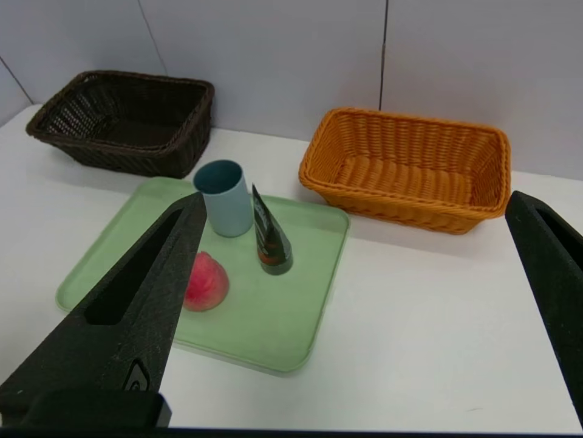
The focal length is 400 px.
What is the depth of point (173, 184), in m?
0.693
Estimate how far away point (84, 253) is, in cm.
61.3
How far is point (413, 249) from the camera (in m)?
0.586
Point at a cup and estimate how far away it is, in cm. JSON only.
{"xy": [218, 178], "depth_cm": 58.9}
